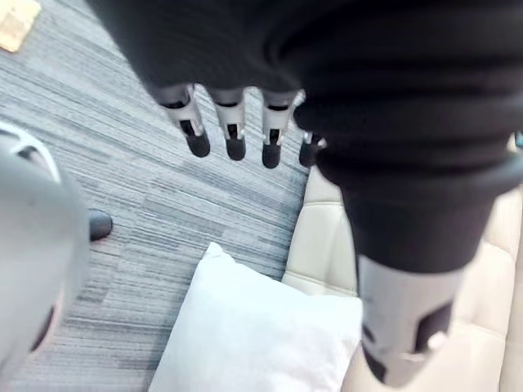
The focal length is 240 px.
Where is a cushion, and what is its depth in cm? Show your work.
Pixel: (248, 332)
Edge pixels: (178, 315), (343, 379)
Size in the image = √((343 − 178)² + (379 − 315)²) = 177 px
Physical size ≈ 33.4 cm
Depth = focal length × physical size ÷ size in the image = 240 × 33.4 ÷ 177 = 45.3 cm
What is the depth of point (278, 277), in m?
0.699
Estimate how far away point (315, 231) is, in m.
0.586
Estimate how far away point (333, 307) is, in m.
0.404
